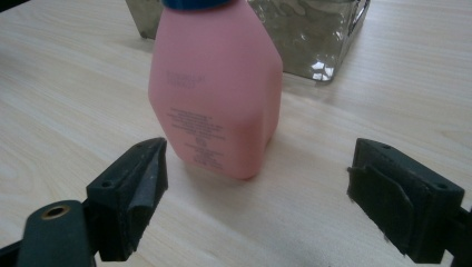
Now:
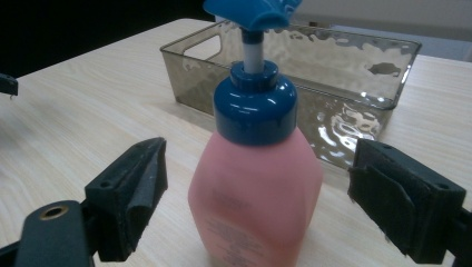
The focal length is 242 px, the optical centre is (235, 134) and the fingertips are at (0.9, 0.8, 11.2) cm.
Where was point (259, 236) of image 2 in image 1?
[218, 114]
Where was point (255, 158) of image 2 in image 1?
[202, 25]
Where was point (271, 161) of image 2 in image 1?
[217, 29]
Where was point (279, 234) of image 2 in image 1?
[236, 110]
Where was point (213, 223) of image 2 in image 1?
[174, 114]
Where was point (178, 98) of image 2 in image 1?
[143, 33]
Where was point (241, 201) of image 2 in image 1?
[194, 76]
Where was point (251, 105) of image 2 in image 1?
out of view
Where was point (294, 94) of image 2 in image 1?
out of view
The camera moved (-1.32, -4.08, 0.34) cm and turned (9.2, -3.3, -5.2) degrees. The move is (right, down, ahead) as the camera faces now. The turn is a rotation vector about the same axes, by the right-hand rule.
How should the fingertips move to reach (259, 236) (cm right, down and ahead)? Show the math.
In image 1: (218, 114)
Lens distortion: small
With the camera's turn undone = (218, 114) rotated by (-9.2, 3.3, 5.2) degrees = (232, 152)
Parallax in y = 152 - 236 = -84 px
Pixels from centre = 152 - 134 = 18 px
Depth = (focal length × move down - pixels from centre × move ahead) / parallax = (242 × (-4.08) - 18 × 0.34) / (-84) = (-987.36 - 6.12) / (-84) = -993.48 / (-84) = 11.8 cm
Right of the camera = (x - centre x) × depth / focal length = (259 - 235) × 11.8 / 242 = 1.2 cm
Down from the camera = (y - centre y) × depth / focal length = (236 - 134) × 11.8 / 242 = 5.0 cm
From the fingertips = (right, down, depth) - fingertips = (1.2, 5.0, 11.8) - (0.9, 0.8, 11.2) = (0.3, 4.2, 0.6) cm
Would closing now pinch that exact spot? no
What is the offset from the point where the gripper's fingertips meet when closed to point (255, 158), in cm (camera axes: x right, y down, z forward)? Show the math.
In image 1: (202, 25)
Lens distortion: small
With the camera's turn undone = (202, 25) rotated by (-9.2, 3.3, 5.2) degrees = (225, 68)
Parallax in y = 68 - 158 = -90 px
Pixels from centre = 68 - 134 = -66 px
Depth = (focal length × move down - pixels from centre × move ahead) / parallax = (242 × (-4.08) - (-66) × 0.34) / (-90) = (-987.36 - (-22.44)) / (-90) = -964.92 / (-90) = 10.7 cm
Right of the camera = (x - centre x) × depth / focal length = (255 - 235) × 10.7 / 242 = 0.9 cm
Down from the camera = (y - centre y) × depth / focal length = (158 - 134) × 10.7 / 242 = 1.1 cm
From the fingertips = (right, down, depth) - fingertips = (0.9, 1.1, 10.7) - (0.9, 0.8, 11.2) = (0.0, 0.3, -0.5) cm
Would closing now pinch that exact spot? yes
